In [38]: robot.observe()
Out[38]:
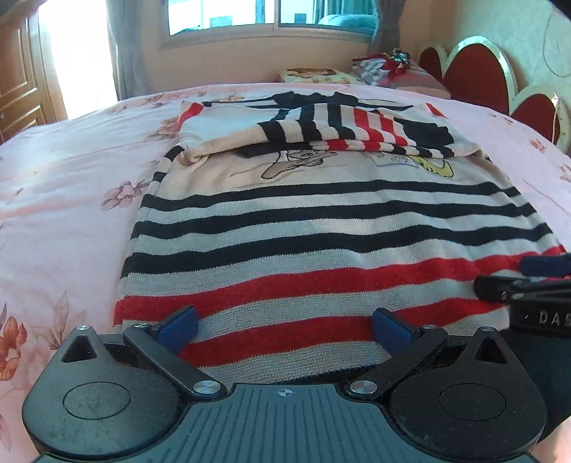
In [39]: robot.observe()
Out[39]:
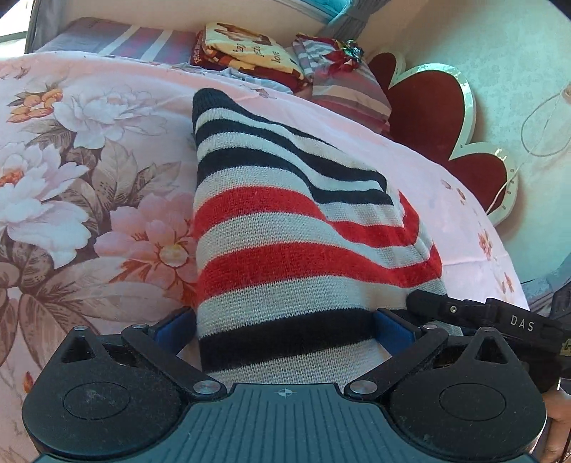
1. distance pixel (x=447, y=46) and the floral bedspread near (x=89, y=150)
1839 millimetres.
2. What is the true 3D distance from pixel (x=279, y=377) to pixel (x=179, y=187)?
147 millimetres.
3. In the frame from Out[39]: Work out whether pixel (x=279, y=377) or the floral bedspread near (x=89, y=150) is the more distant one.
The floral bedspread near (x=89, y=150).
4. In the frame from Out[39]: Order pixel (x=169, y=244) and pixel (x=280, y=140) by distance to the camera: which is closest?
Pixel (x=169, y=244).
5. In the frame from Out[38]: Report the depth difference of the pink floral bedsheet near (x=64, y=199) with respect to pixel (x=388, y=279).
78 millimetres.
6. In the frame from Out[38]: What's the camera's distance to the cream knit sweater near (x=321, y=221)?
198 millimetres.
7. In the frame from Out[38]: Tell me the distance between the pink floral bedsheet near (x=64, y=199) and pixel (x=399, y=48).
2227 millimetres.
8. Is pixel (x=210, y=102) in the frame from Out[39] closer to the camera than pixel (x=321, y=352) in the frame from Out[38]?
No.
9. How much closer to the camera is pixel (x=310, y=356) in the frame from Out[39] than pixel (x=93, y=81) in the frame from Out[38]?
1995 millimetres.
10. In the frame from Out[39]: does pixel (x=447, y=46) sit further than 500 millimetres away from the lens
Yes.
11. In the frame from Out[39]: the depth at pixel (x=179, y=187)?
182 millimetres.
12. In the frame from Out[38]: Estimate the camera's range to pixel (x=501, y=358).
62 millimetres.
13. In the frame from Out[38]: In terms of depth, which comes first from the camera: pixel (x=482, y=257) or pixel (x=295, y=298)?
Pixel (x=295, y=298).
